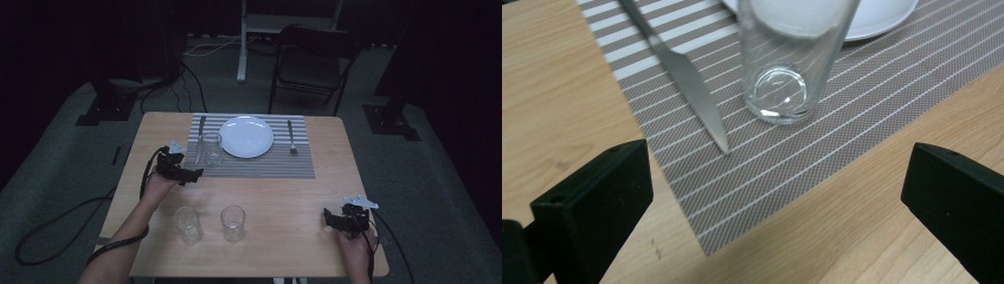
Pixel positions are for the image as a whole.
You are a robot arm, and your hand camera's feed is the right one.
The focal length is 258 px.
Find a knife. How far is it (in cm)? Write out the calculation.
Position in the image: (679, 71)
Edges: (670, 78), (691, 63)
Size in pixels = √((691 − 670)² + (78 − 63)²) = 26 px
True size ≈ 2.2 cm
Distance = focal length × true size ÷ size in pixels = 258 × 2.2 ÷ 26 = 21.8 cm
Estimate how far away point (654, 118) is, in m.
0.189
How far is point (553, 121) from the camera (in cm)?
18.8
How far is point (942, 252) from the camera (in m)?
0.148
